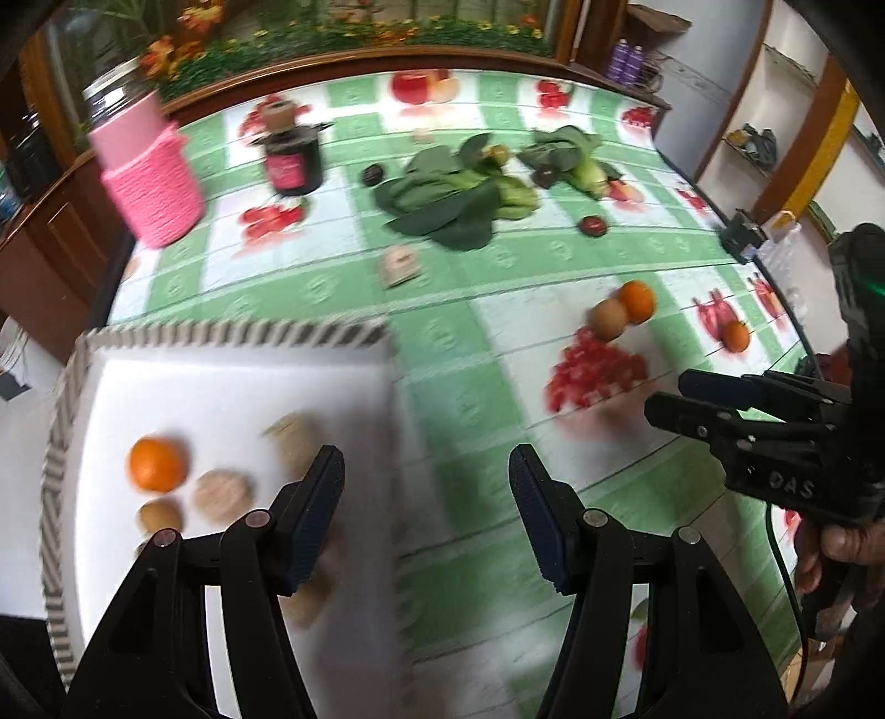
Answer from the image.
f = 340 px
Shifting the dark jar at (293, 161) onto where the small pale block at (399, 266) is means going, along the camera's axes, 98 mm to the right, 115 mm down and 36 mm back.
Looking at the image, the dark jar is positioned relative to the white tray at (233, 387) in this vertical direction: up.
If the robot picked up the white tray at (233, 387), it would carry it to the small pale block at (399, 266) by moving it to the right in the frame.
